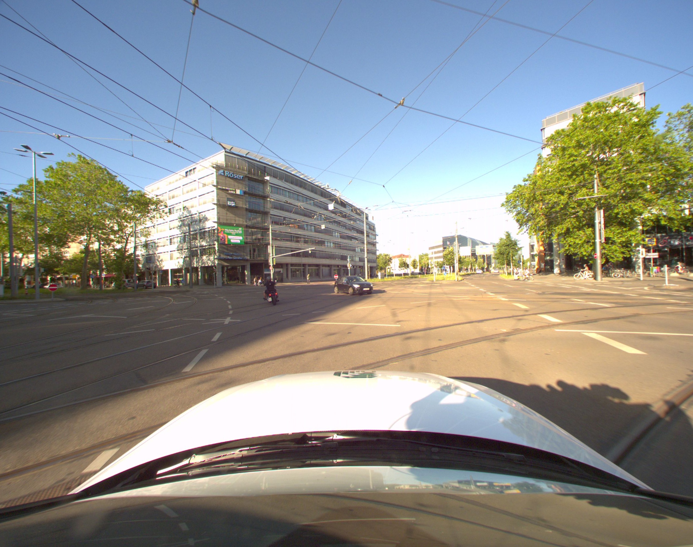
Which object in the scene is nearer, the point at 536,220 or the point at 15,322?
the point at 15,322

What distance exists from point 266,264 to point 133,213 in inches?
905

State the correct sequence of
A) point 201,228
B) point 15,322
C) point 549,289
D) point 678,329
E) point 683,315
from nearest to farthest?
point 678,329
point 683,315
point 15,322
point 549,289
point 201,228

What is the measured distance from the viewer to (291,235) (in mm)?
58185

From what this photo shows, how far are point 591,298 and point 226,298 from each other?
2219 cm

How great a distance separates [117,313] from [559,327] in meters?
17.6

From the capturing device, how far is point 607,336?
217 inches

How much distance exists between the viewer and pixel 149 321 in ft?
32.6

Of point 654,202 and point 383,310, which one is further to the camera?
point 654,202

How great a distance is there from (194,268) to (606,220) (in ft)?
225

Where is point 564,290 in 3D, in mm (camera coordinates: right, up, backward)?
(13859, -1183, -16878)

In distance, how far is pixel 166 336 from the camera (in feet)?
22.8

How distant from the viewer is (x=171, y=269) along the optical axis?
186ft

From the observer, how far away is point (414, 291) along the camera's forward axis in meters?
20.4

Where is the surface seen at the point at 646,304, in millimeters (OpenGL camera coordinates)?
(11272, -1223, -9893)

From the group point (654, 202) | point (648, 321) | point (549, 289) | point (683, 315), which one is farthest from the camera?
point (654, 202)

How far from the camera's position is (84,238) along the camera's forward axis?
134 feet

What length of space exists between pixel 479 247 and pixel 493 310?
204 ft

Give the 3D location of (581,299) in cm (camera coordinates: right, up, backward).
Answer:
(1055, -126, -1190)

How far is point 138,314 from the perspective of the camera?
1214 centimetres

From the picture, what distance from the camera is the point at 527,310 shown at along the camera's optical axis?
924 centimetres

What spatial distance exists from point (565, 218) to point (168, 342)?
132 ft

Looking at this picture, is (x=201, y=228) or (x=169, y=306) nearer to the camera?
(x=169, y=306)
